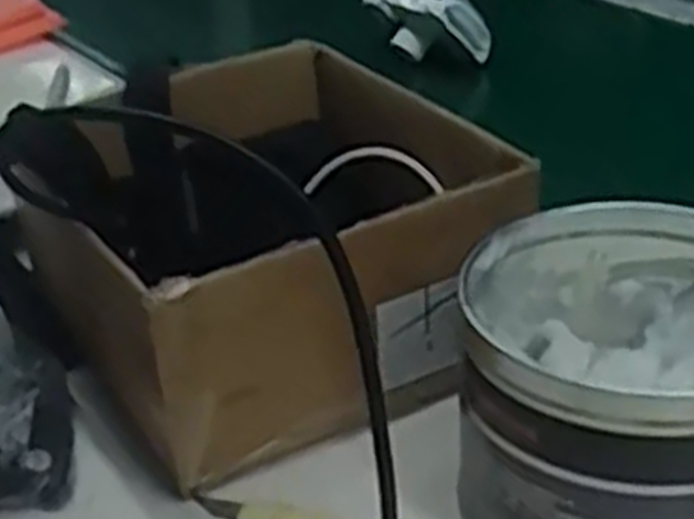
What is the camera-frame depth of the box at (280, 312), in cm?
57.2
